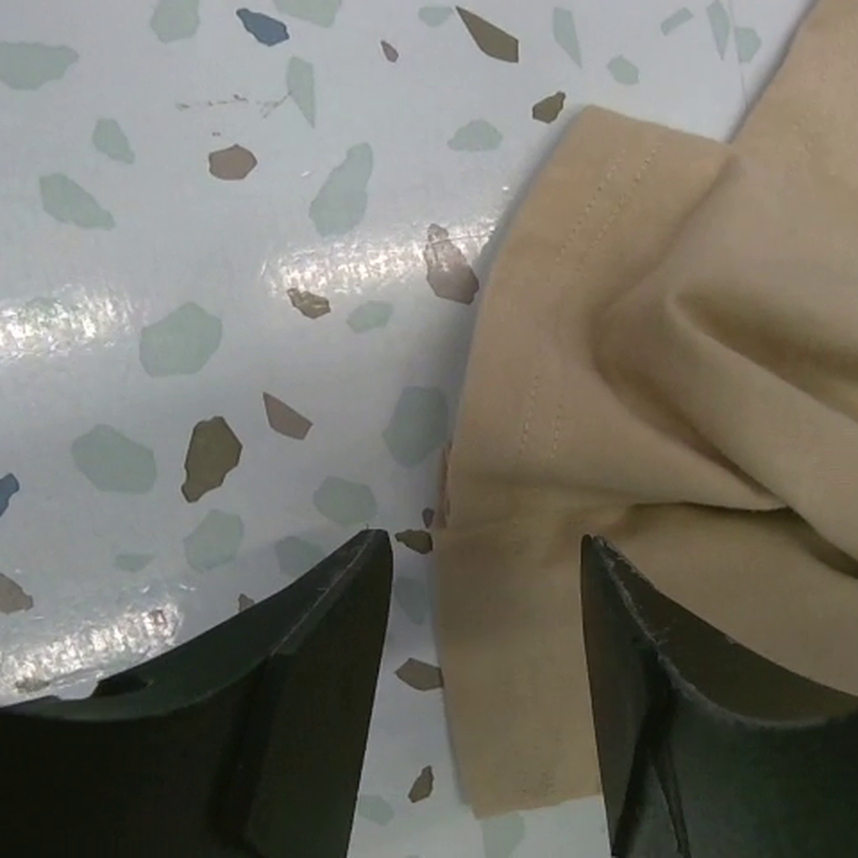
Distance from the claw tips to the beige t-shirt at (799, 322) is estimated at 10.1 cm.
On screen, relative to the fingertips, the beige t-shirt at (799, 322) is higher.
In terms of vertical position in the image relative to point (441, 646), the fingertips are further up.
